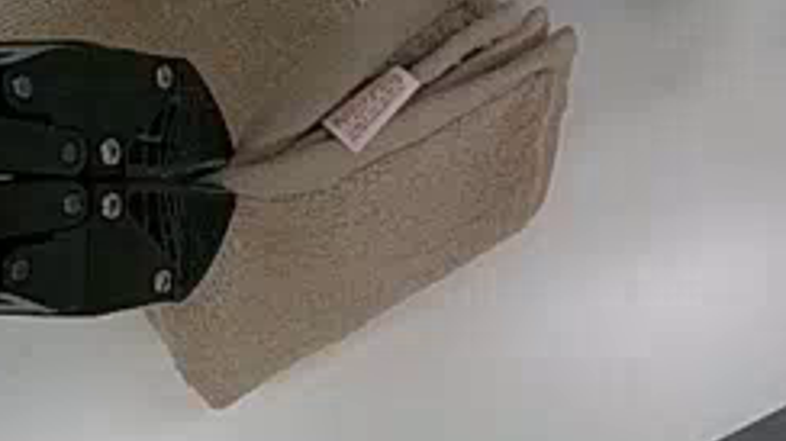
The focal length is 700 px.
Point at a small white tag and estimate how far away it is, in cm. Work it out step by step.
Location: (355, 120)
Edges: (339, 139), (407, 70)
Apparent size = √((407 - 339)² + (139 - 70)²) = 97 px
Physical size ≈ 4.3 cm
Distance = focal length × physical size / apparent size = 700 × 4.3 / 97 = 31.0 cm
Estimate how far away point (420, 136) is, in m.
0.328
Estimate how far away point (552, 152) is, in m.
0.368
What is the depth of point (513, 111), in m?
0.345
